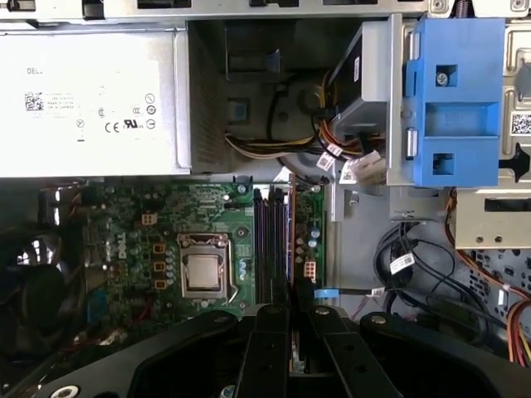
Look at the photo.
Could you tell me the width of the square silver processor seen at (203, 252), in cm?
About 4.9cm

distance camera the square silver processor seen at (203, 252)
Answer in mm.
About 325mm

